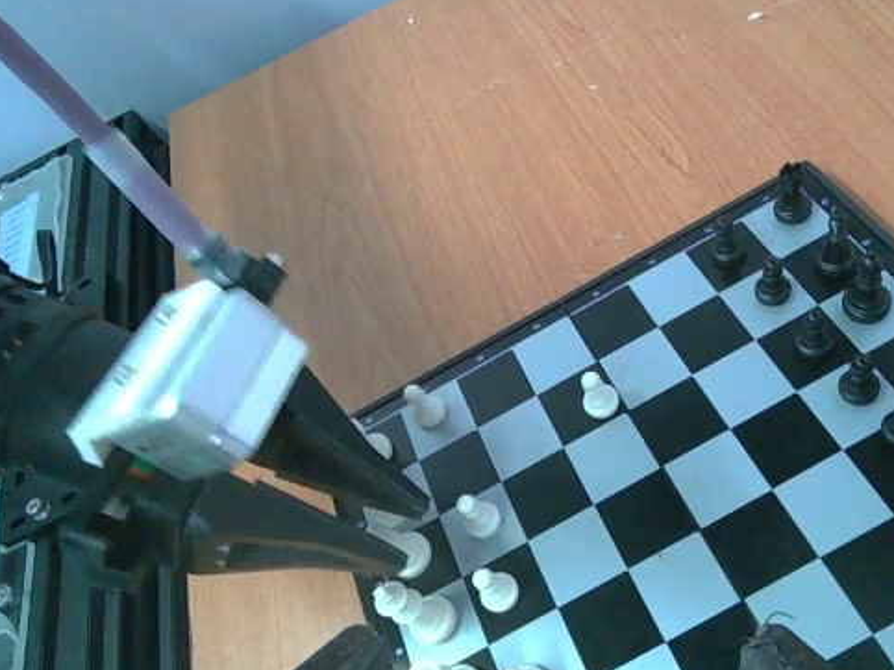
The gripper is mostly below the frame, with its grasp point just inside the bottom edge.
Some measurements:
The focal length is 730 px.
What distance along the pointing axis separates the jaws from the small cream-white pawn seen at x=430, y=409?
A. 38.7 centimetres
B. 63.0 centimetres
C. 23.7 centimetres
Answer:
C
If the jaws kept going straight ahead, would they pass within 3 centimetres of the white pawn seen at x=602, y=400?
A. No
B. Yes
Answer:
A
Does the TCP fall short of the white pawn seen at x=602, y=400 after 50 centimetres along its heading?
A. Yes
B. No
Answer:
B
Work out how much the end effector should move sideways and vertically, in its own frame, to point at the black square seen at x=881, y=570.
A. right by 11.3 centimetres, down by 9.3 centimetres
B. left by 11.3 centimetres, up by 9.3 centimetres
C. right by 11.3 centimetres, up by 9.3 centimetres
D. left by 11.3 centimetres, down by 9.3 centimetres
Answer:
A
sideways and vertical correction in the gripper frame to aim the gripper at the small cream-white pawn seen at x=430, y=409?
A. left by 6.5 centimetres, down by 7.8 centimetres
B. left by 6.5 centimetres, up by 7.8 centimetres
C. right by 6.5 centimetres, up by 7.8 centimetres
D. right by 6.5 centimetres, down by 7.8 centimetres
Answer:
A
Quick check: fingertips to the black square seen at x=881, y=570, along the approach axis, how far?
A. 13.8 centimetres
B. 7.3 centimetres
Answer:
A
